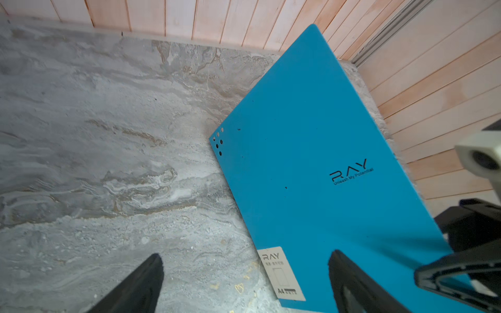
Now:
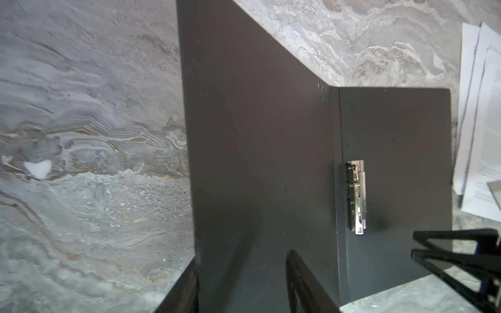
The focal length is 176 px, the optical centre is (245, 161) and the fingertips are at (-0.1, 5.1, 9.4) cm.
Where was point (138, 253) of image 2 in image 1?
[67, 293]
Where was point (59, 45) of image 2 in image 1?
[19, 131]
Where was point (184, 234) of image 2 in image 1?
[117, 266]
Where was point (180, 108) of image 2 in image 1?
[117, 164]
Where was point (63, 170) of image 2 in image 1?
[1, 224]
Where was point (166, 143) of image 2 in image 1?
[103, 191]
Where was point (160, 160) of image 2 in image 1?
[97, 205]
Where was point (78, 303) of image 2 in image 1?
out of view
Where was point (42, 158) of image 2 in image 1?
out of view
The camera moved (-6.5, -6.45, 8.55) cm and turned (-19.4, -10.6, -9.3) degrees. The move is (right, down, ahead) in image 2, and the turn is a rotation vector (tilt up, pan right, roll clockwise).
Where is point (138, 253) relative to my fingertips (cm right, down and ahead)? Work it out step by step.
In image 1: (67, 293)
Lens distortion: small
With the camera's turn undone = (67, 293) rotated by (19.4, 10.6, 9.3) degrees = (131, 186)
Shift in y = 186 - 253 = -67 px
Pixels from centre = 186 - 161 = 25 px
Depth = (focal length * move down - pixels from centre * move ahead) / shift = (176 * (-6.45) - 25 * 8.55) / (-67) = (-1135.2 - 213.75) / (-67) = -1348.95 / (-67) = 20.1 cm
Right of the camera: about -12.3 cm
Down from the camera: about 9.8 cm
Offset = (right, down, depth) - fingertips = (-12.3, 9.8, 20.1) - (-0.1, 5.1, 9.4) = (-12.2, 4.7, 10.7) cm
Between the fingers? no
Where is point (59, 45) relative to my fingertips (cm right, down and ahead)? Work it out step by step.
In image 1: (19, 131)
Lens distortion: small
With the camera's turn undone = (19, 131) rotated by (19.4, 10.6, 9.3) degrees = (77, 43)
Shift in x = 77 - 59 = 18 px
Pixels from centre = 77 - 245 = -168 px
Depth = (focal length * move right - pixels from centre * move ahead) / shift = (176 * (-6.5) - (-168) * 8.55) / 18 = (-1144 - (-1436.4)) / 18 = 292.4 / 18 = 16.2 cm
Right of the camera: about -17.2 cm
Down from the camera: about -10.1 cm
Offset = (right, down, depth) - fingertips = (-17.2, -10.1, 16.2) - (-0.1, 5.1, 9.4) = (-17.1, -15.2, 6.8) cm
Between the fingers? no
